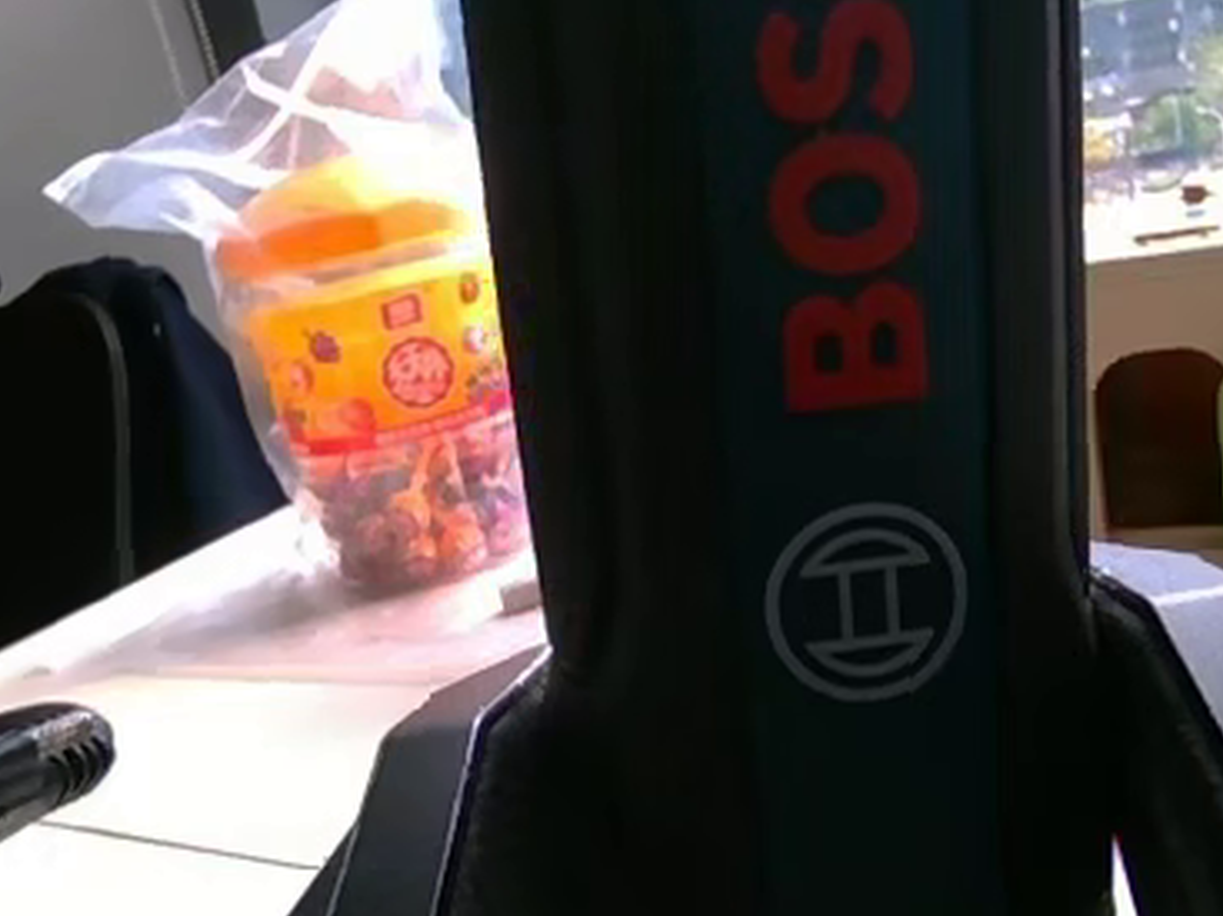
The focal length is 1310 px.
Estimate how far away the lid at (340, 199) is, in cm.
60.8
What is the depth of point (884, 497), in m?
0.070
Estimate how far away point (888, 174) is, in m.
0.064
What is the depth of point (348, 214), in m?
0.589
